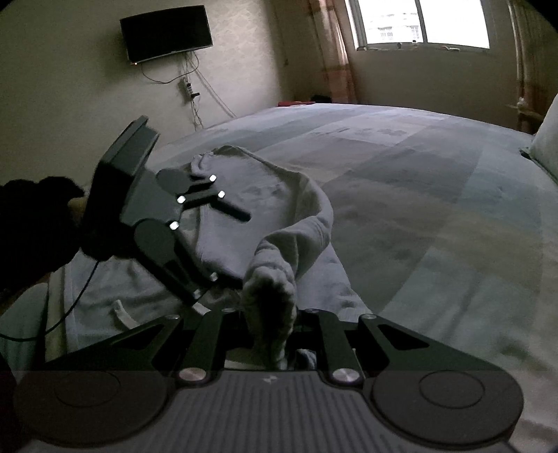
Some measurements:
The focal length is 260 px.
Which is the more faraway one, the spot at pixel (67,266) or the spot at pixel (391,153)?
the spot at pixel (391,153)
camera to the spot at pixel (219,417) distance pls
Report lengths in meters. Round it.
0.04 meters
When you look at this photo, can you tell me which of the two, the spot at pixel (298,35) or the spot at pixel (404,223), is positioned farther away from the camera that took it?
the spot at pixel (298,35)
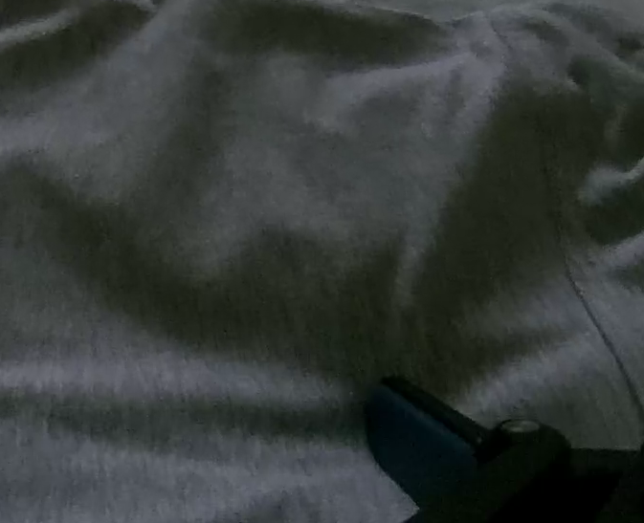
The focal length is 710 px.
Which is the more faraway one, the spot at pixel (129,442) or the spot at pixel (362,274)?
the spot at pixel (362,274)
camera to the spot at pixel (446,32) distance pls
Report lengths in meters. Round it.
0.23 meters
When you look at this photo, can you tell me which of the two, the spot at pixel (286,296) or the spot at pixel (160,65), is positioned farther away from the camera that took it?
the spot at pixel (160,65)
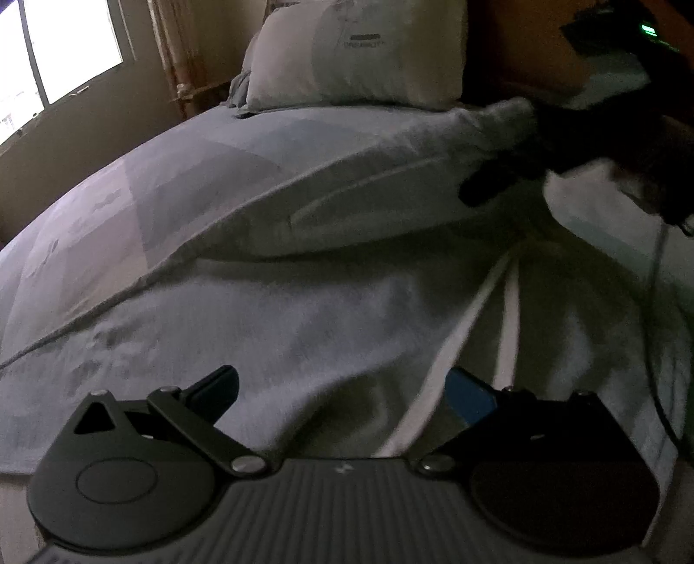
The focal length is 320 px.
Which is the more faraway one, the spot at pixel (348,405) or the spot at pixel (238,101)?
the spot at pixel (238,101)
camera to the spot at pixel (165,376) distance pls
Report lengths in meters. Round it.
0.23 meters
When you look at this photo, can you tell me which of the two, the spot at pixel (365,189) or the spot at pixel (318,495), is positioned farther away from the camera that took it?
the spot at pixel (365,189)
